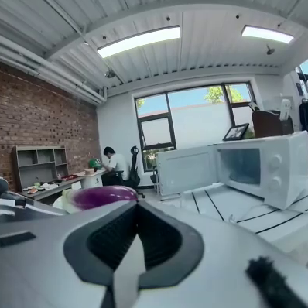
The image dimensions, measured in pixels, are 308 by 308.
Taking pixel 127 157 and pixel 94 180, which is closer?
pixel 94 180

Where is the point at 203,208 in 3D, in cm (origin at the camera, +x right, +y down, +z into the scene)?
(21.0, 23.1, 46.5)

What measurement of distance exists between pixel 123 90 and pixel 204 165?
306.1 cm

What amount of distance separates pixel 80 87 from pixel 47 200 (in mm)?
2310

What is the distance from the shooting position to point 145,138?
3.29 meters

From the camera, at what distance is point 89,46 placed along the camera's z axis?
1296mm

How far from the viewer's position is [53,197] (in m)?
1.45

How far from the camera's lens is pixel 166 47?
1.70 m

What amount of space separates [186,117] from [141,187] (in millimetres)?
2203

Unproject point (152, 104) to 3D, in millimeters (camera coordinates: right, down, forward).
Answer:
(-14, -1407, 3164)

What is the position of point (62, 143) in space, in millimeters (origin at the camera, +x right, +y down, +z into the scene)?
(-1737, -173, 1813)

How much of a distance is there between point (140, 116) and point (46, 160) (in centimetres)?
257.4

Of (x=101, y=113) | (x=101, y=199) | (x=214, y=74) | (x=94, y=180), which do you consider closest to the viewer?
(x=101, y=199)

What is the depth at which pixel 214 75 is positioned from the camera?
2.55 meters

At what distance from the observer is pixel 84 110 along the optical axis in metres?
2.54

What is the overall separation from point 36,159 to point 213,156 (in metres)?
2.10

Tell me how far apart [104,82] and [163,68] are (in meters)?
1.57

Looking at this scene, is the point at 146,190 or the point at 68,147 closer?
the point at 68,147

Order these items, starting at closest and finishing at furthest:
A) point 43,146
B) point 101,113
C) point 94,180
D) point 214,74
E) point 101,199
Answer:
point 101,199, point 43,146, point 94,180, point 214,74, point 101,113

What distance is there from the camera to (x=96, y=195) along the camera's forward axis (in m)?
0.16

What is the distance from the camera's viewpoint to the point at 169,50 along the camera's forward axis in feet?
5.89

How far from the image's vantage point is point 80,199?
15.8 cm

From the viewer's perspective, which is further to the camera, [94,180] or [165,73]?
[165,73]
